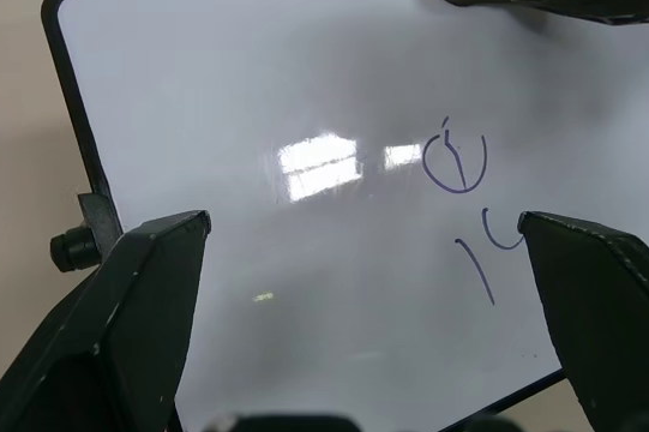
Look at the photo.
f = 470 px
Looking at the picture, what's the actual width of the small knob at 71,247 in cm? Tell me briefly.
The real-world width of the small knob at 71,247 is close to 1.5 centimetres.

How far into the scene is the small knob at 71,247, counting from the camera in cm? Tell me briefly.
The small knob at 71,247 is at a depth of 14.7 centimetres.

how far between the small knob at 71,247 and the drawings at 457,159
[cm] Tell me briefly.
Going straight from the small knob at 71,247 to the drawings at 457,159 covers 14.7 centimetres.

